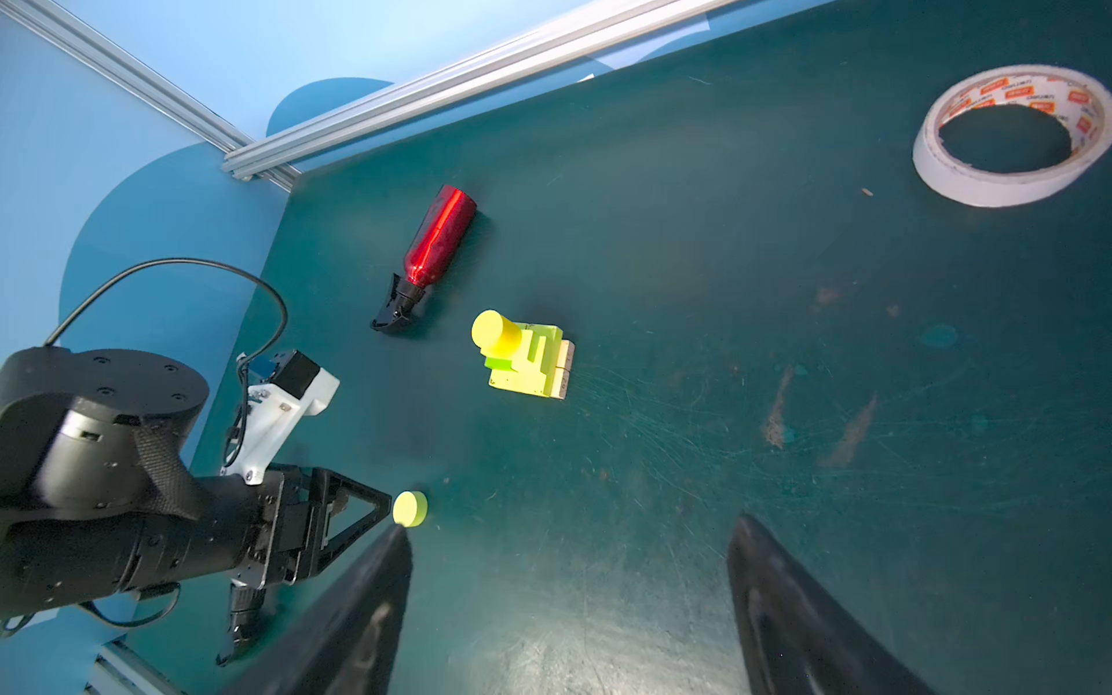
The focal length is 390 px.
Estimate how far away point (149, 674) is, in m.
0.488
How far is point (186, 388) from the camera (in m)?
0.220
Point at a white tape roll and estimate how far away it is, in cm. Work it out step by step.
Position in the image: (970, 189)
Edges: (1012, 66), (1012, 205)
Size in pixels = 205 - 66 = 139 px
Actual size ~ 9.4 cm
Depth = focal length * actual size / size in pixels = 390 * 9.4 / 139 = 26.4 cm
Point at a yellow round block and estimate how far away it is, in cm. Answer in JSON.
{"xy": [411, 505], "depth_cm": 38.2}
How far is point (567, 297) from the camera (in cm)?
39.9
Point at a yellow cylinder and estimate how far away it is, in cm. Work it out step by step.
Position in the image: (496, 334)
Edges: (473, 322), (516, 350)
Size in pixels = sqrt((516 - 473)**2 + (350 - 322)**2) = 51 px
Actual size ~ 4.2 cm
Depth = focal length * actual size / size in pixels = 390 * 4.2 / 51 = 32.1 cm
